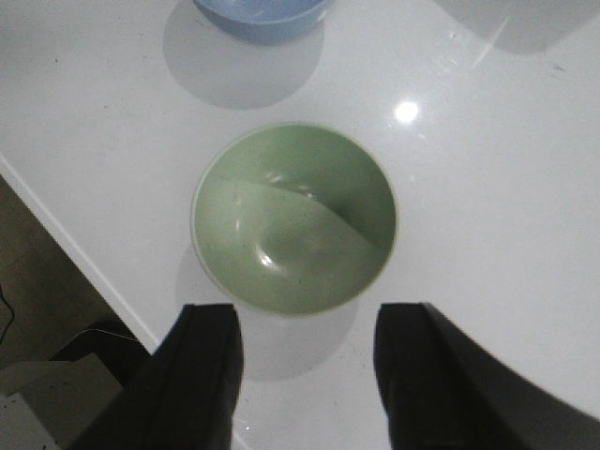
What is the distance between the camera and the spot at (500,272)? Answer in a sentence.
Answer:
The depth of the spot at (500,272) is 34.7 centimeters.
Which is at less depth: the spot at (542,428) or the spot at (445,295)? Answer in a sentence.
Answer:
Between the spot at (542,428) and the spot at (445,295), the lens is nearest to the spot at (542,428).
Which is closer: the spot at (121,278), the spot at (88,376)? Answer in a sentence.
Answer:
Of the spot at (121,278) and the spot at (88,376), the shallower in depth is the spot at (121,278).
the depth at the spot at (146,230)? Answer in a sentence.
Answer:
The spot at (146,230) lies at roughly 35.2 centimeters from the camera.
Q: distance between the spot at (121,278) and the spot at (445,295)? Answer in a sentence.
Answer:
The spot at (445,295) lies at a distance from the spot at (121,278) of about 23.9 centimeters.
Is it more than 70 centimeters from the camera to the spot at (412,200)?
Answer:
no
